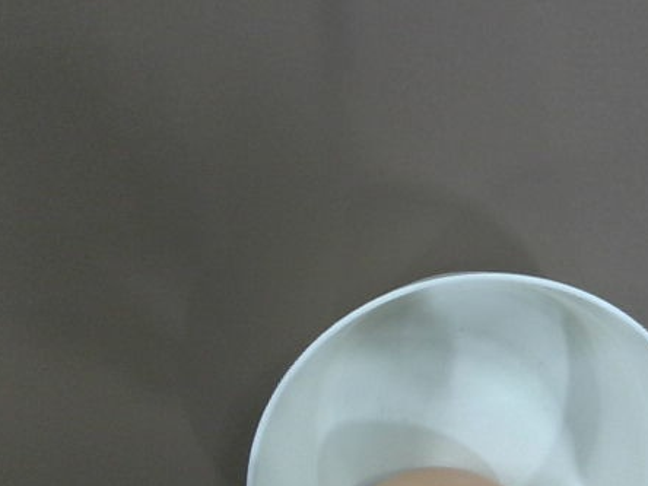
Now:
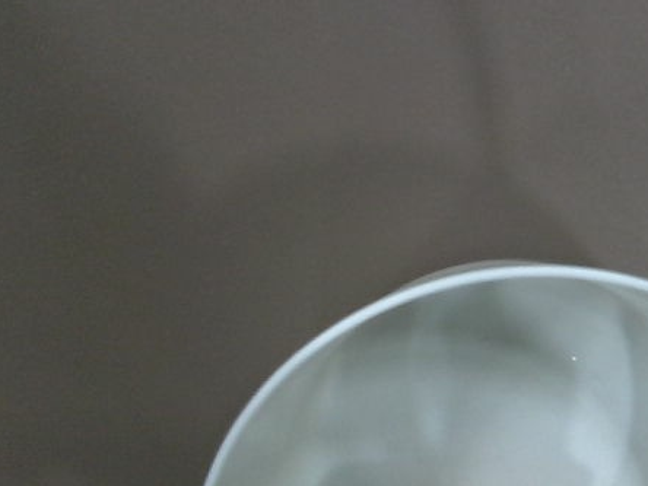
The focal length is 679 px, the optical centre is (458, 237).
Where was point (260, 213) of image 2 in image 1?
[300, 229]
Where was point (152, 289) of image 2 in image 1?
[214, 281]
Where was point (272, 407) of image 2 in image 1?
[303, 370]
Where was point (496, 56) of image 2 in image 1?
[478, 127]
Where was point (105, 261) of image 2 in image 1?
[182, 258]
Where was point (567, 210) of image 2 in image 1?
[523, 239]
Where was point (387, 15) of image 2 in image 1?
[403, 94]
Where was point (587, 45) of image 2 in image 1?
[543, 124]
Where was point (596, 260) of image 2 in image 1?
[542, 277]
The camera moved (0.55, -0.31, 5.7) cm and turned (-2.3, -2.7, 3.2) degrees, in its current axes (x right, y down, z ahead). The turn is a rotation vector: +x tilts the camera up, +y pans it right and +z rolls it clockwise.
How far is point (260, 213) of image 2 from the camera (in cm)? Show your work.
Match in image 1: (300, 229)
Lens distortion: small
Corrected for the turn = (300, 229) rotated by (2.3, 2.7, -3.2) degrees = (332, 210)
Disparity in x = 332 - 260 = 72 px
Pixels from centre = 332 - 458 = -126 px
Depth = (focal length * move right - pixels from centre * move ahead) / disparity = (679 * 0.55 - (-126) * 5.7) / 72 = (373.45 - (-718.2)) / 72 = 1091.65 / 72 = 15.2 cm
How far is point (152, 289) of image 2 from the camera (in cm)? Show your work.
Match in image 1: (214, 281)
Lens distortion: small
Corrected for the turn = (214, 281) rotated by (2.3, 2.7, -3.2) degrees = (252, 266)
Disparity in x = 252 - 152 = 100 px
Pixels from centre = 252 - 458 = -206 px
Depth = (focal length * move right - pixels from centre * move ahead) / disparity = (679 * 0.55 - (-206) * 5.7) / 100 = (373.45 - (-1174.2)) / 100 = 1547.65 / 100 = 15.5 cm
